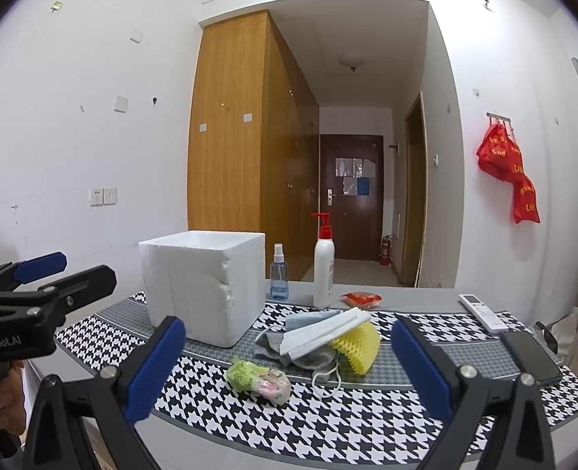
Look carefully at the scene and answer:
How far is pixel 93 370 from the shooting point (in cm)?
23.8

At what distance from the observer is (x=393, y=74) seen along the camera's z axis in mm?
2344

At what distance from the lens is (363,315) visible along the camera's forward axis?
29.4 centimetres

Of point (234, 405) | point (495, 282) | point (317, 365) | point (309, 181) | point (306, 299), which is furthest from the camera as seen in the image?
point (309, 181)

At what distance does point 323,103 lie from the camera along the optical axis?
3650 millimetres

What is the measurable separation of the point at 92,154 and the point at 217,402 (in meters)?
1.276

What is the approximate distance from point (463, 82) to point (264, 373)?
176.2 centimetres

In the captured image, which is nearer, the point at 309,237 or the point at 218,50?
the point at 218,50

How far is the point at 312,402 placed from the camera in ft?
0.791

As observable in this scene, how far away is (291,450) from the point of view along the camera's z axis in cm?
17.0

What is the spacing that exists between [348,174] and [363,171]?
0.245 meters

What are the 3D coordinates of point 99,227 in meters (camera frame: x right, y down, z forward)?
(-0.969, -0.052, 1.003)

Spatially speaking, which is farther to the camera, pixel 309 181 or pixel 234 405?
pixel 309 181

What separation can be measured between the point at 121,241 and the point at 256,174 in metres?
0.934

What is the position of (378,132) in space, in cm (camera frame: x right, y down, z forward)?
(146.4, -168.0, 363.1)

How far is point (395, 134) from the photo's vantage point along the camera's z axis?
3.284 meters

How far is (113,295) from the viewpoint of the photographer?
42.53 inches

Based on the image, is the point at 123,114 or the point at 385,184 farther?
the point at 385,184

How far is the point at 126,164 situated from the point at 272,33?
152.6 cm

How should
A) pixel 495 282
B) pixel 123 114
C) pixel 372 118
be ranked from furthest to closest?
pixel 372 118
pixel 495 282
pixel 123 114

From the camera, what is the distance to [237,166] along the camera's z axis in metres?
1.606

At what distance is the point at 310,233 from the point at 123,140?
106.32 inches

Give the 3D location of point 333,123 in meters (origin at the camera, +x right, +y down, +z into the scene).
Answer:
(0.741, -1.864, 3.809)
